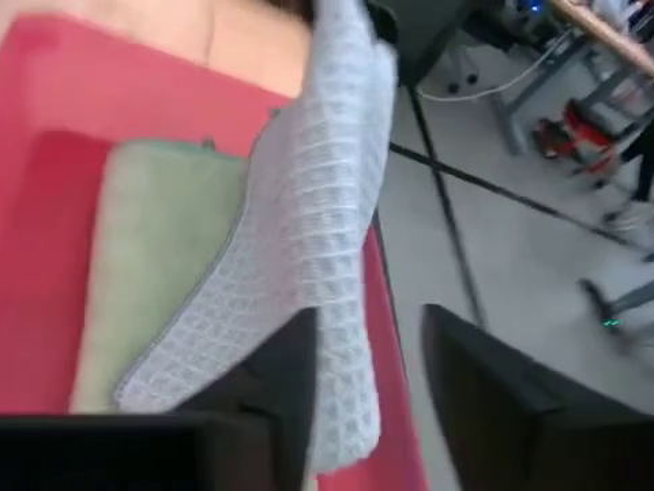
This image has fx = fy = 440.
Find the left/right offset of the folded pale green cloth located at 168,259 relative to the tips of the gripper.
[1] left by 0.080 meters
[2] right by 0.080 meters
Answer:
1
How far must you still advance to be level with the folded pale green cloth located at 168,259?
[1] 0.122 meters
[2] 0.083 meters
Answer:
2
